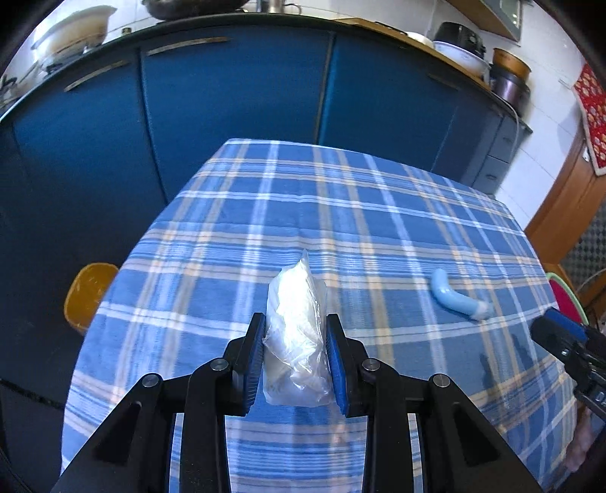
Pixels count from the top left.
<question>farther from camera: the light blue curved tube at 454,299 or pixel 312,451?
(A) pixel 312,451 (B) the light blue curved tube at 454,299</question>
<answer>B</answer>
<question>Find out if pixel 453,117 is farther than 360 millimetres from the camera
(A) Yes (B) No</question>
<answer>A</answer>
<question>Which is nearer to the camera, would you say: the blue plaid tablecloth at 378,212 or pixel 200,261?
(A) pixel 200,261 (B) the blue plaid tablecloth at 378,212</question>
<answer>A</answer>
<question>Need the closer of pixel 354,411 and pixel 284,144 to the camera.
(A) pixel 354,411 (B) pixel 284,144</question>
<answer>A</answer>
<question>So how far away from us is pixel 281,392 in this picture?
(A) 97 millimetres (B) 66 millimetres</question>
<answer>A</answer>
